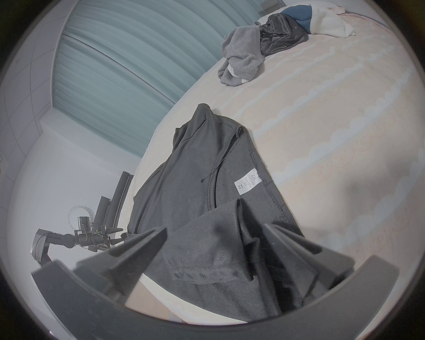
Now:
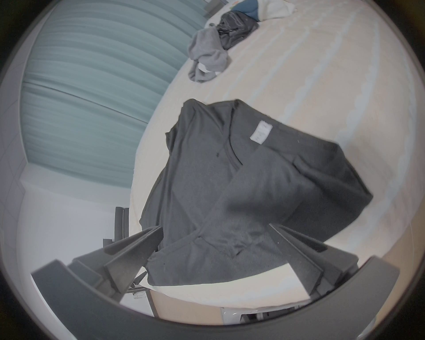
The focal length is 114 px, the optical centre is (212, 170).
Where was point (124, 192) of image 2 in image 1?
[134, 160]
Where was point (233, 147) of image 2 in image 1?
[217, 180]
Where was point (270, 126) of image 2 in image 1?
[259, 180]
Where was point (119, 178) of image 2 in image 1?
[134, 147]
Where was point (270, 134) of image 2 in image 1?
[254, 189]
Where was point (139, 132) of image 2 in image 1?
[164, 110]
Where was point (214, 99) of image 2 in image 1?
[228, 112]
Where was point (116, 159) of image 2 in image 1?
[136, 128]
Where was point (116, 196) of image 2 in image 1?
[126, 161]
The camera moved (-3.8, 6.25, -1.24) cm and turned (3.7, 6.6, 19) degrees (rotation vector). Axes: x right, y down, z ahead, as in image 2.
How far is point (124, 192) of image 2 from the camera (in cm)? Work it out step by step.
In image 1: (134, 160)
Lens distortion: too large to triangulate
Depth by eye ≈ 215.3 cm
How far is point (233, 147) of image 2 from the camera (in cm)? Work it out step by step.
In image 1: (217, 180)
Lens distortion: small
Without the rotation = (217, 180) rotated by (-3.7, -6.6, -19) degrees = (208, 187)
Parallax in y = 187 - 147 = 40 px
Pixels from centre = 187 - 170 = 17 px
Depth = (focal length · move down - pixels from centre · move ahead) / parallax = (114 · 6.25 - 17 · (-1.24)) / 40 = (712.5 - (-21.08)) / 40 = 733.58 / 40 = 18.3 cm
